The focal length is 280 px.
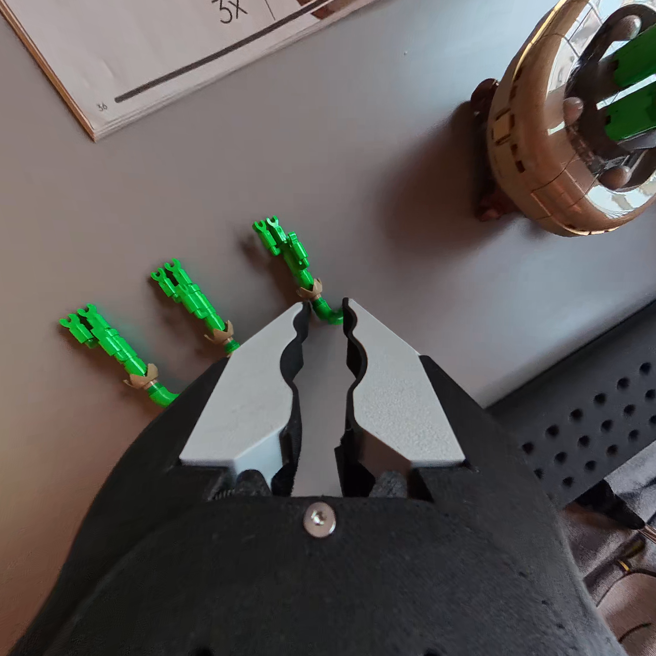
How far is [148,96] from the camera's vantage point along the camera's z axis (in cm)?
12.3

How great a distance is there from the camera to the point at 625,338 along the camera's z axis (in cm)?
19.9

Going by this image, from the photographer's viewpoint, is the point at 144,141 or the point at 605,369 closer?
the point at 144,141

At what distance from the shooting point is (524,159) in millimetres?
120

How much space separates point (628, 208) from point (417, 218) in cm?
9.4

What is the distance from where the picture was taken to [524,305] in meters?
0.190

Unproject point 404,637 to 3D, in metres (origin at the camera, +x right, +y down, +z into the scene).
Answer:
(0.011, 0.043, 0.038)

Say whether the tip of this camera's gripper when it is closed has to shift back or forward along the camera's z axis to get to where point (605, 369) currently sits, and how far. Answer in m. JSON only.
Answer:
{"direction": "forward", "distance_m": 0.039}

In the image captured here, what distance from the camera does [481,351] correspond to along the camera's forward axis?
0.618 ft

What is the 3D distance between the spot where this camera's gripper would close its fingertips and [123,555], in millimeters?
123

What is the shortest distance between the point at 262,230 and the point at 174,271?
0.047m

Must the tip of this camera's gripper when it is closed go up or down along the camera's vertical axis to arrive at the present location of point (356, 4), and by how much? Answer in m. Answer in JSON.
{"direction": "up", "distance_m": 0.143}

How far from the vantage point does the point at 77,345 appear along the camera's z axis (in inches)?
5.26

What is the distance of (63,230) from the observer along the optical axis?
0.125m

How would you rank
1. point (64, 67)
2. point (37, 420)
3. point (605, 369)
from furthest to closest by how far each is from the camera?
point (605, 369), point (37, 420), point (64, 67)

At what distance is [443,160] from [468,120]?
0.027 m

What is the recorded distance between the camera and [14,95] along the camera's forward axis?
0.373 feet

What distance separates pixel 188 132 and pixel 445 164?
0.138m

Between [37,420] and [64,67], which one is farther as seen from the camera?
[37,420]

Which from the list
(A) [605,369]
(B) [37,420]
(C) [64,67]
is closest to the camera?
(C) [64,67]

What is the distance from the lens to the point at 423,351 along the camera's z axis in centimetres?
17.8

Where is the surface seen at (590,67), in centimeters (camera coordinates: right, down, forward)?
(10.9, -10.8, 11.5)

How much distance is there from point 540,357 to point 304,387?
173mm

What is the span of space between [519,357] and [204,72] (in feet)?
0.813

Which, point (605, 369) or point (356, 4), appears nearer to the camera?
point (356, 4)

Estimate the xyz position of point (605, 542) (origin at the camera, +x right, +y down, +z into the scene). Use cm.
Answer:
(23.8, 18.4, 23.6)

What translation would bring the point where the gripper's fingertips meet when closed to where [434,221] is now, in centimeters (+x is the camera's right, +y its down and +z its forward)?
(6.4, -4.9, 1.2)
